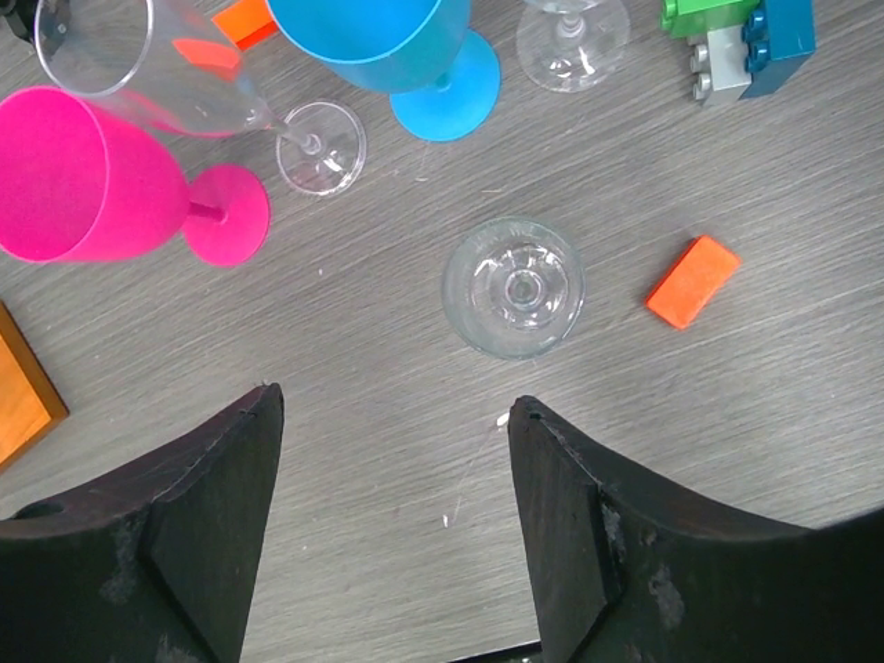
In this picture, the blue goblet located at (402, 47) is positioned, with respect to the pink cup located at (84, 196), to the right.
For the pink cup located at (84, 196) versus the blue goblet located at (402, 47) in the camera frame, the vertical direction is down.
